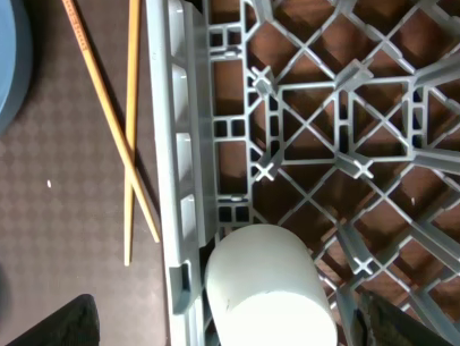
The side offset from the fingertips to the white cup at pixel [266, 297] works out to 2.3cm to the right.
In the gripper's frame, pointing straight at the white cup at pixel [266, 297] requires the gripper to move down.
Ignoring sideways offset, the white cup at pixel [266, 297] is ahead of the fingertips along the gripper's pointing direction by 6.9cm.
